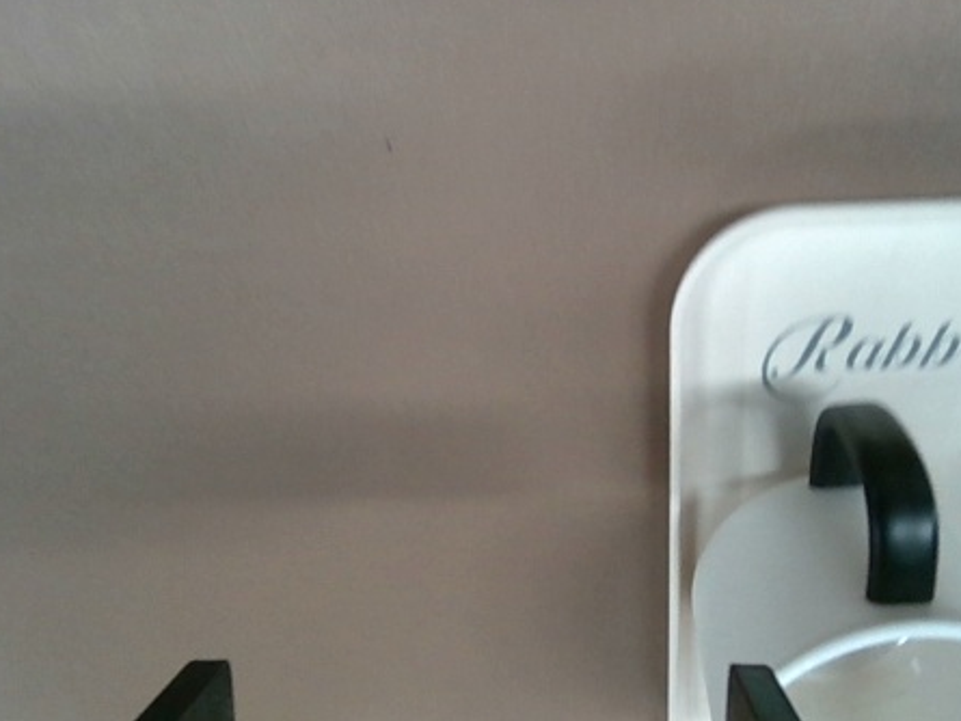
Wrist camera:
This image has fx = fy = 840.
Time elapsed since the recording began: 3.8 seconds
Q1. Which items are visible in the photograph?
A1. The photograph shows a white tray with dark lettering, a white rounded object with a black curved handle, a brownish-grey surface, and the dark tips of a gripper.

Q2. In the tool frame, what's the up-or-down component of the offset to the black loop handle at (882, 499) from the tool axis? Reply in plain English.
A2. 3.4 centimeters up relative to the gripper axis.

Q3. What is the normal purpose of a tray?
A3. A tray is normally used for holding or carrying items such as food, drinks, or dishes.

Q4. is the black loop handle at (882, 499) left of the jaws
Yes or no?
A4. no

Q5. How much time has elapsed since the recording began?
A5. 3.8 seconds

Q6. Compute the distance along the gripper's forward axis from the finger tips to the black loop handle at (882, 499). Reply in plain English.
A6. 3.8 centimeters ahead.

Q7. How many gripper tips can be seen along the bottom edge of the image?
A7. Two gripper tips can be seen along the bottom edge.

